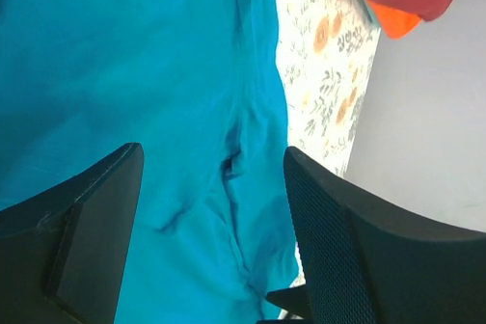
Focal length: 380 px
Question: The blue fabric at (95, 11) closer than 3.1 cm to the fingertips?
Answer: No.

